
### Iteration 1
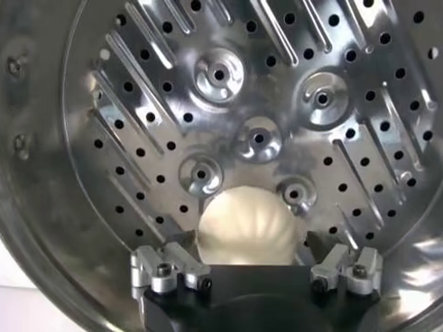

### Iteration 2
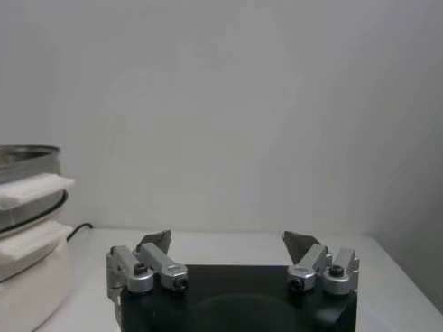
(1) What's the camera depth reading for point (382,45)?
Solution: 21 in
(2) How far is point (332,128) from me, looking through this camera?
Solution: 23 in
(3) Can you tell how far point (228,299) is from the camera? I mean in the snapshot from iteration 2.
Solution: 5 in
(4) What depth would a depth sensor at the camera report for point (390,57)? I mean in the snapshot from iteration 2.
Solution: 21 in
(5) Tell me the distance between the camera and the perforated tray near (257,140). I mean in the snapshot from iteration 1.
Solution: 9 in
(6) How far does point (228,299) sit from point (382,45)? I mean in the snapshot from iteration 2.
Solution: 22 in
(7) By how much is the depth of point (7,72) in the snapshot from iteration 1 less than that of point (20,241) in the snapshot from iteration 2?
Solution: 6 in
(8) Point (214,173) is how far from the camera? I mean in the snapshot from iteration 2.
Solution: 25 in
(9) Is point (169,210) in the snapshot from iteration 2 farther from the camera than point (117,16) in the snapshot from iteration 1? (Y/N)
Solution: Y
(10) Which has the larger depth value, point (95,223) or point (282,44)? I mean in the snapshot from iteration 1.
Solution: point (95,223)
